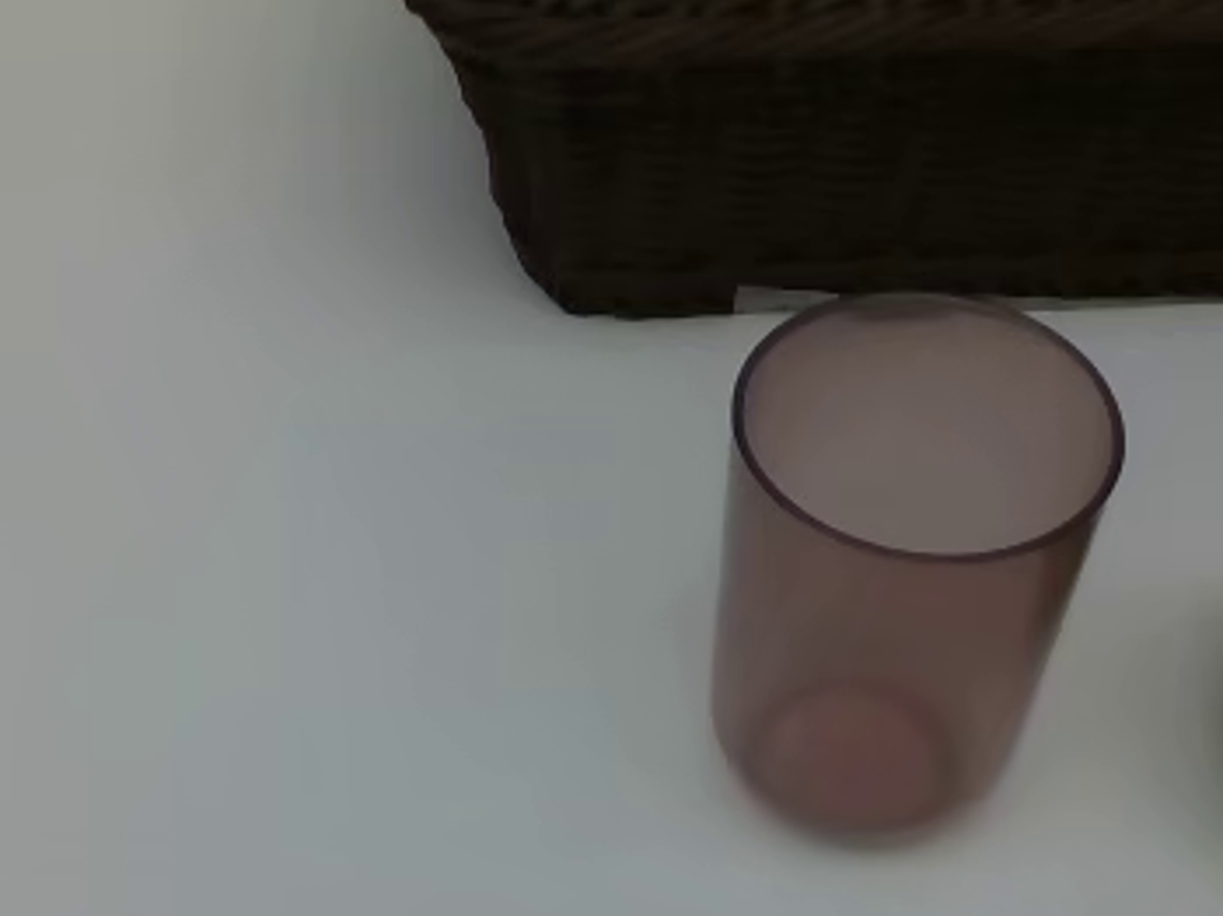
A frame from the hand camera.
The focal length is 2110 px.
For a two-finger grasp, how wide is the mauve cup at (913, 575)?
64 mm.
